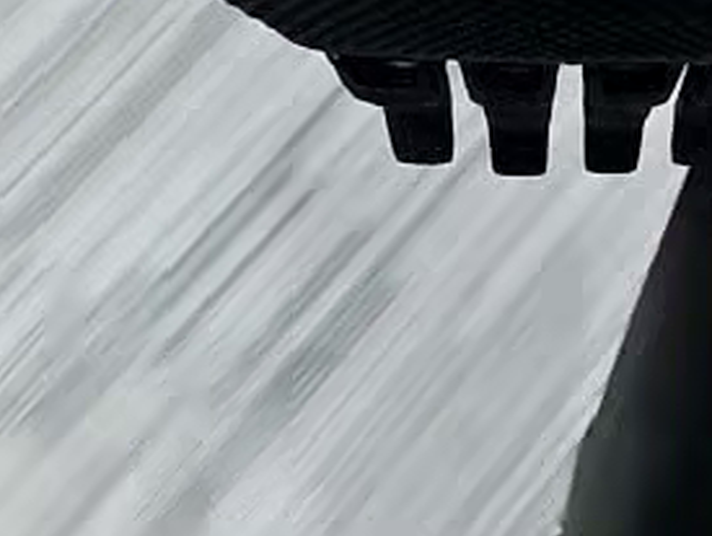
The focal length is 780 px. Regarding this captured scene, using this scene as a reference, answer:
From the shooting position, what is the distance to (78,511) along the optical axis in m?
0.669

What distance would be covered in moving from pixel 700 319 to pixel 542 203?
24.07 inches

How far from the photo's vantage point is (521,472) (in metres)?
0.602

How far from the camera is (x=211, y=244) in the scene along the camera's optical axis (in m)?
0.702

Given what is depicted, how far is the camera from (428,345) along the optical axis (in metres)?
0.642

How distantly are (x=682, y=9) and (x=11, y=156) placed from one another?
2.504 feet

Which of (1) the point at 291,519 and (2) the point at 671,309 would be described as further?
(1) the point at 291,519

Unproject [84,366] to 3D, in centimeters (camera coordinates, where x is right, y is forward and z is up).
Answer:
(-20.1, 69.7, -7.6)

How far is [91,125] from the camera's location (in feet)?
2.463

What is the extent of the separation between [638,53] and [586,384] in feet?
1.872

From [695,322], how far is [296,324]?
2.026 feet

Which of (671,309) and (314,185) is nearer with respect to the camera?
(671,309)

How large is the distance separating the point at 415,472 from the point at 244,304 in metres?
0.194

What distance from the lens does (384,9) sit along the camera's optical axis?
65mm

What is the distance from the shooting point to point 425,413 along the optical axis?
630 mm

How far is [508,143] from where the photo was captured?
0.158 meters

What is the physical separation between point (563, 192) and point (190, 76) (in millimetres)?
338

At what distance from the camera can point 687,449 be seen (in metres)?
0.060

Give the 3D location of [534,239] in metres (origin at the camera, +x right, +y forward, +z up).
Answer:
(0.147, 0.646, 0.024)

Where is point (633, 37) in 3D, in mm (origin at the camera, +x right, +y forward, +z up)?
(24, 66, 21)
